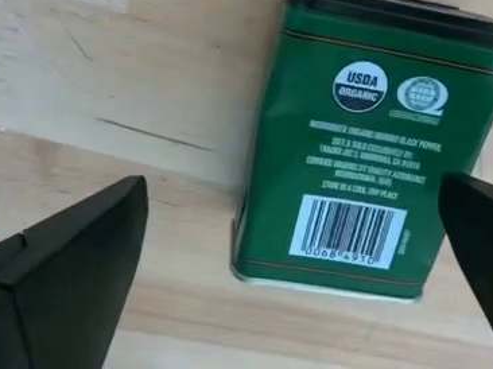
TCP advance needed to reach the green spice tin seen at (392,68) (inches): 0.2
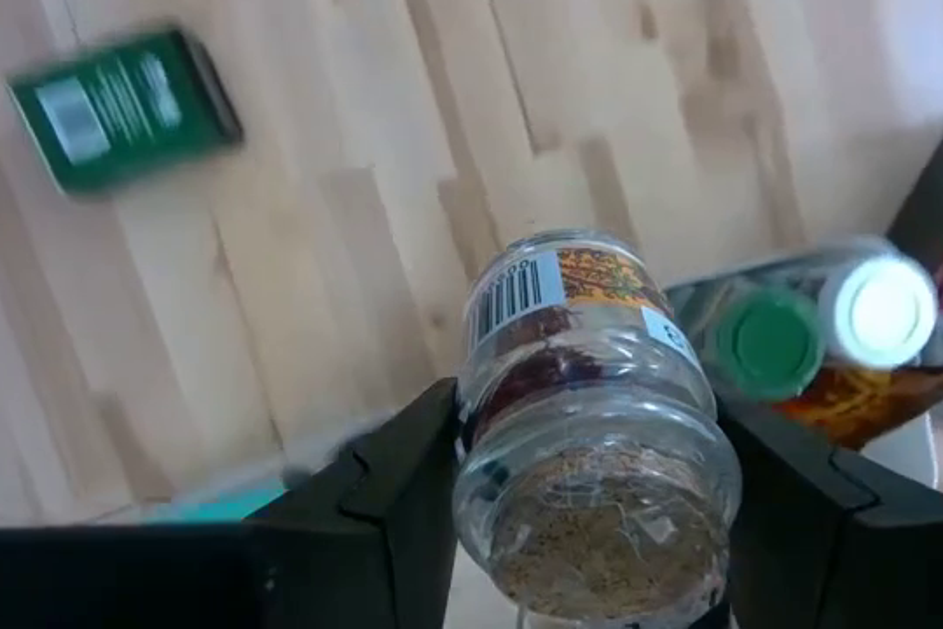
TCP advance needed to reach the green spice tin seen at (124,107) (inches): 7.3
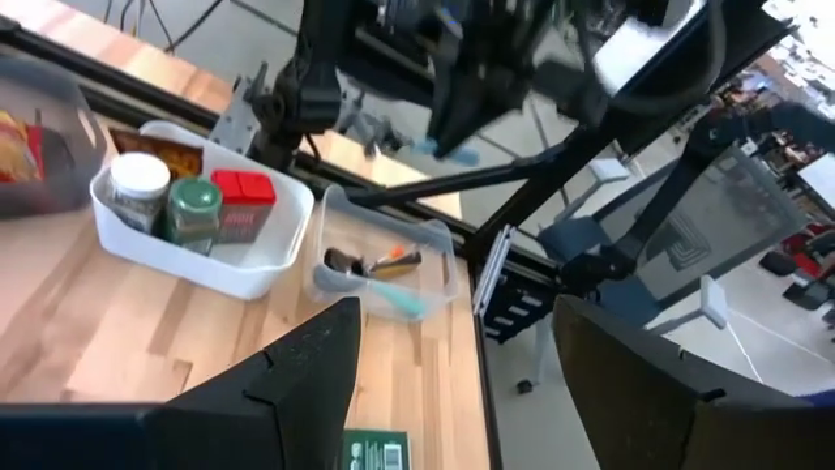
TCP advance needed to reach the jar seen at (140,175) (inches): 10.9
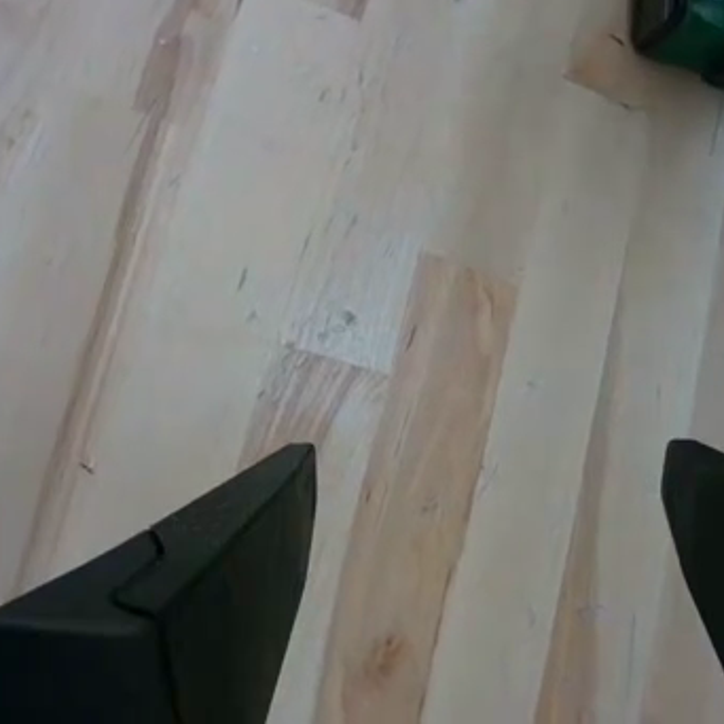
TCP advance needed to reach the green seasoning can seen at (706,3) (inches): 8.5
